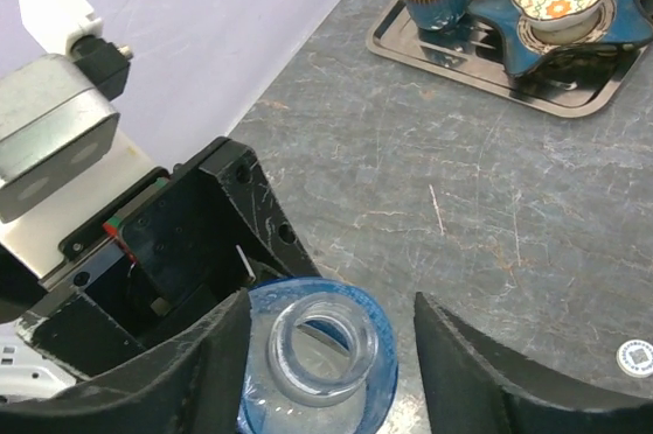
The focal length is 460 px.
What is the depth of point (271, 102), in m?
0.718
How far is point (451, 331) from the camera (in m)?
0.108
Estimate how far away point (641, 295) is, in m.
0.407
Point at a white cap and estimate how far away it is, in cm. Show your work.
Location: (638, 358)
Edges: (625, 371), (651, 345)
Size in pixels = √((651 - 625)² + (371 - 345)²) = 37 px
True size ≈ 3.1 cm
Distance from the camera = focal length × true size / size in pixels = 460 × 3.1 / 37 = 38.5 cm
